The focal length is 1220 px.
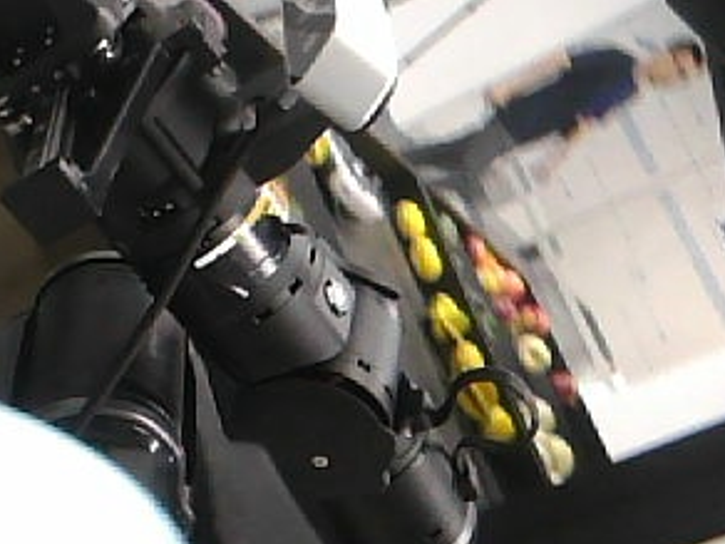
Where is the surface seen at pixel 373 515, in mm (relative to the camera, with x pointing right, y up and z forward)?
(4, -92, 471)

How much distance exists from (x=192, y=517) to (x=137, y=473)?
354 millimetres

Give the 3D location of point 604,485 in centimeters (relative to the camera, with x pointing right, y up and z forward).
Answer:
(23.2, -20.8, 125.5)

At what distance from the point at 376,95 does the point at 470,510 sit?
0.665 ft

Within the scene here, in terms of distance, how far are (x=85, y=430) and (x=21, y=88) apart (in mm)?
121

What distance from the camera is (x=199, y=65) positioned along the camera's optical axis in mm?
380

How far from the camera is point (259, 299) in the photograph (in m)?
0.410

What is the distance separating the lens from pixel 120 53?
364mm

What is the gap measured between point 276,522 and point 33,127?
0.903 feet

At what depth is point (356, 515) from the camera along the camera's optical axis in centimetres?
47.0

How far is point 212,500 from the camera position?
10.4cm

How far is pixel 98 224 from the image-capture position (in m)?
0.381

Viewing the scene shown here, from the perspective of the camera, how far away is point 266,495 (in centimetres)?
10.6

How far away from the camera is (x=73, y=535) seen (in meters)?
0.081

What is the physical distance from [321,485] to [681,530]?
2.750 feet

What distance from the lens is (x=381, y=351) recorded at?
1.447 feet

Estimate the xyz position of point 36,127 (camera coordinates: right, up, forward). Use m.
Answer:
(-0.096, 0.042, 0.352)

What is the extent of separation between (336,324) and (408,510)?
0.288ft
